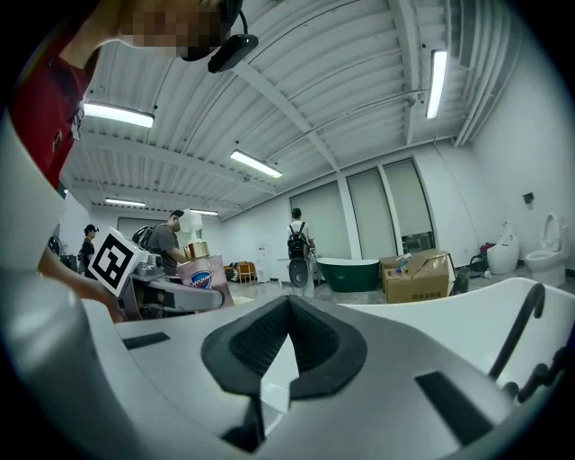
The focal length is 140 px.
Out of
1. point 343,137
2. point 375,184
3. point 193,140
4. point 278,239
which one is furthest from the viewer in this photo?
point 278,239

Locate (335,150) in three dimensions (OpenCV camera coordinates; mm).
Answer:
(1062, -1750, 2743)

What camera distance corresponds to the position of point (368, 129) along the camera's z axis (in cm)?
208.7

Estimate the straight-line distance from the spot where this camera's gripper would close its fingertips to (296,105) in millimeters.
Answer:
2411

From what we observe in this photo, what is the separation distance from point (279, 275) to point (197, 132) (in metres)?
3.67

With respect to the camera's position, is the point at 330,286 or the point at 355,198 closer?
the point at 330,286

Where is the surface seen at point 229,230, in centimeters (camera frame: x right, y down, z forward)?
(-263.8, 12.1, 578.5)

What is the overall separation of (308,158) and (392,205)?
217.3cm

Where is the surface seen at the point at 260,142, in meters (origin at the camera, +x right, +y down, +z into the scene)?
(-0.537, -1.612, 2.290)

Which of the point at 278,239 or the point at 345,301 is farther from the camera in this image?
the point at 278,239

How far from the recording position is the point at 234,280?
14.360 ft

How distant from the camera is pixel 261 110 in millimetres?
1624

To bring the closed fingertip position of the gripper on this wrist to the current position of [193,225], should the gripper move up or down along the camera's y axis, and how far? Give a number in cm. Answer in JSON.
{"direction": "up", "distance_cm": 5.6}

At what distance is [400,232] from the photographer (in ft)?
7.96

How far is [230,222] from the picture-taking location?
5792mm

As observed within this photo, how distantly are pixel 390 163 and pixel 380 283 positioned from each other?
2740 mm

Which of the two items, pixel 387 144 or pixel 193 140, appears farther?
pixel 387 144

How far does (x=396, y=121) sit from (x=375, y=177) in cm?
135.4

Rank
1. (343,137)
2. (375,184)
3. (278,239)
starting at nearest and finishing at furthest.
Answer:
(343,137)
(375,184)
(278,239)

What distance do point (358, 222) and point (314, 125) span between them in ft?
7.64

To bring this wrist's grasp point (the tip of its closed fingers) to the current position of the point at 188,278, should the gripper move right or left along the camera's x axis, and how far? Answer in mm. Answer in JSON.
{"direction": "left", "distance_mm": 135}

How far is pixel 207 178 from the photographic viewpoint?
310.9cm

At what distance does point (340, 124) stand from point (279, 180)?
220.1cm

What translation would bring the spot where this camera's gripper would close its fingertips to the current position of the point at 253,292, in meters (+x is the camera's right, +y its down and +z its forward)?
(-0.879, 1.598, 3.107)

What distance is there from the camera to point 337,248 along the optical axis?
10.929 feet

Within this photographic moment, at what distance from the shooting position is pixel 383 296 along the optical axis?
182.5 cm

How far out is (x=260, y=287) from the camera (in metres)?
3.63
